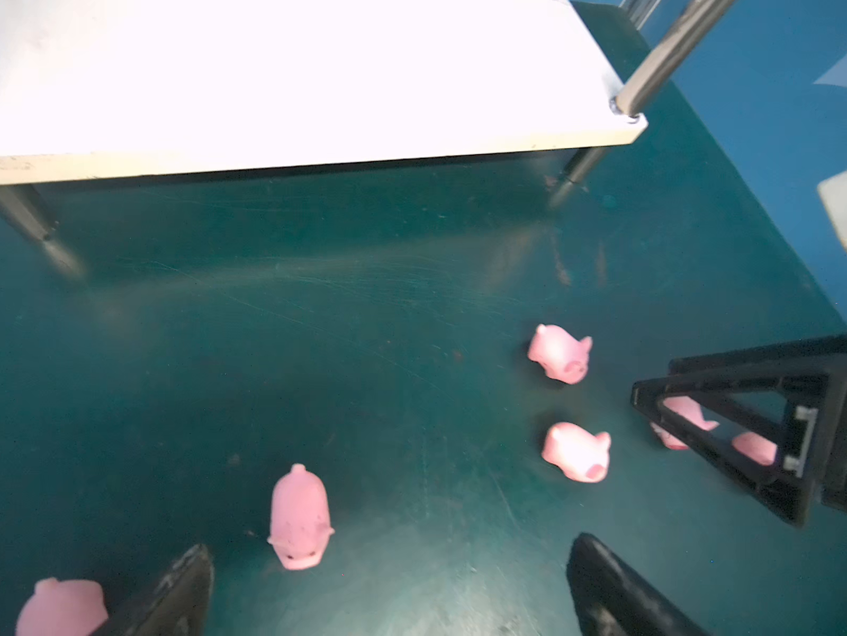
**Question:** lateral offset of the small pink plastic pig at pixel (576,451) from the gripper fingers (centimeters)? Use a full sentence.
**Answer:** Lining my fingers up with the small pink plastic pig at pixel (576,451) takes a sideways move of 12.8 centimeters to the right.

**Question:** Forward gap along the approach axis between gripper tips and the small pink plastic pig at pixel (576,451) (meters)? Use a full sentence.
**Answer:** To be level with the small pink plastic pig at pixel (576,451), the gripper must still advance 0.122 meters.

